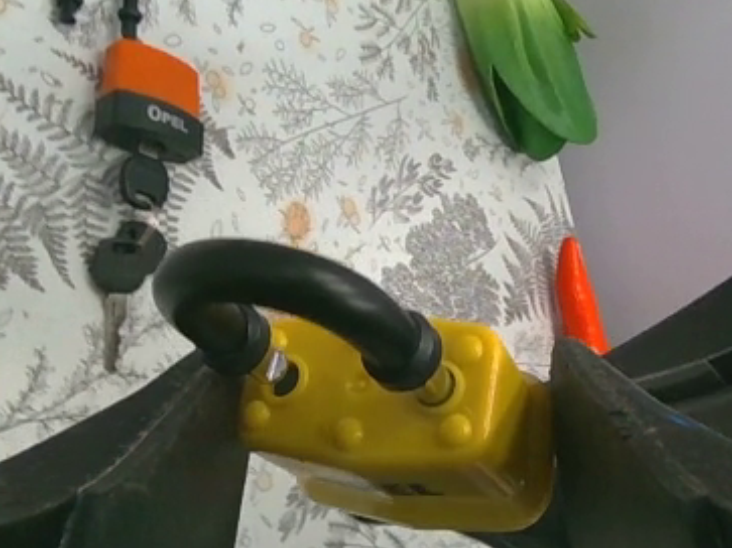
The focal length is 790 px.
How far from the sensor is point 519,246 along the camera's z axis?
607 mm

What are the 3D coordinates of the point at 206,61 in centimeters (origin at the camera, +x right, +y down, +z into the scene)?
(-7.7, -10.3, 38.6)

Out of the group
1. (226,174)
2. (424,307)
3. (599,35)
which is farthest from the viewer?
(599,35)

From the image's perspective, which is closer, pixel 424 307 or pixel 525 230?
pixel 424 307

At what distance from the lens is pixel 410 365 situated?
106 millimetres

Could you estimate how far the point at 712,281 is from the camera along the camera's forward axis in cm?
66.5

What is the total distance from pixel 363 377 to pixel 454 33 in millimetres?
494

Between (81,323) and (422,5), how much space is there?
34.0cm

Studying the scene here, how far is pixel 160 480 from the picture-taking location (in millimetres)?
93

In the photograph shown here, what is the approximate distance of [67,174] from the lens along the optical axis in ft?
1.061

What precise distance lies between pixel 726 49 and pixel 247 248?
0.624 m

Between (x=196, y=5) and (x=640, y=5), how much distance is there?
0.410m

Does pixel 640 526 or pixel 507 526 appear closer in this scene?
pixel 640 526

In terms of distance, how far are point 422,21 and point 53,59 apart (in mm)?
287

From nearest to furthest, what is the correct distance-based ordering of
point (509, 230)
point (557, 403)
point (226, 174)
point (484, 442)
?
1. point (484, 442)
2. point (557, 403)
3. point (226, 174)
4. point (509, 230)

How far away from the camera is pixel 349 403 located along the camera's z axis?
0.393 feet

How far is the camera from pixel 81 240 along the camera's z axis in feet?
1.065

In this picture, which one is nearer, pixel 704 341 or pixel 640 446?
pixel 640 446

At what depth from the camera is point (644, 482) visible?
0.085 m

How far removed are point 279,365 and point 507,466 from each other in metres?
0.038

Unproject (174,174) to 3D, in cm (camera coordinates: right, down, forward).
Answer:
(-8.7, -4.5, 36.4)

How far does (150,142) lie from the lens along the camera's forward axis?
33.5cm

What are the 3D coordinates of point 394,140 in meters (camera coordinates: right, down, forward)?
(0.018, -0.085, 0.498)
